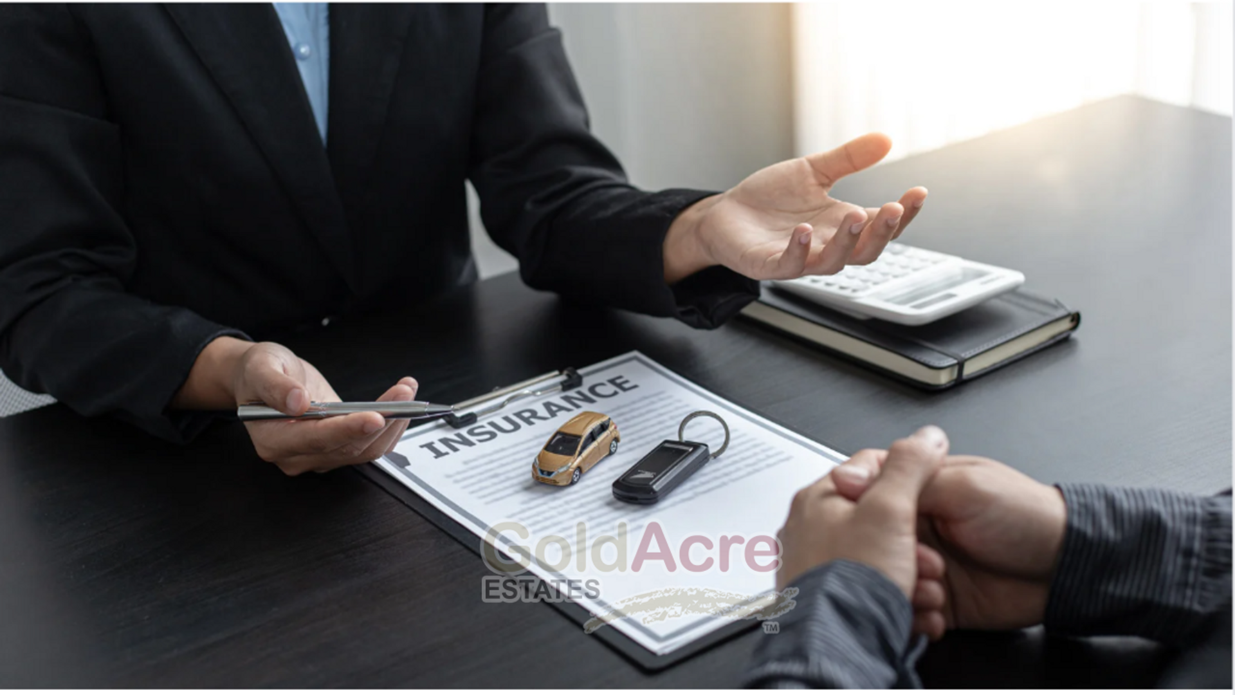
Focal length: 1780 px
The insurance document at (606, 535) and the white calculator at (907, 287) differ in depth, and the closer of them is the insurance document.
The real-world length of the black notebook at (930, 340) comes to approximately 0.225 m.
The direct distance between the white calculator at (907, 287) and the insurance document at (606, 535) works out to 0.363 m.
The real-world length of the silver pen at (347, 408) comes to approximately 0.137 m.
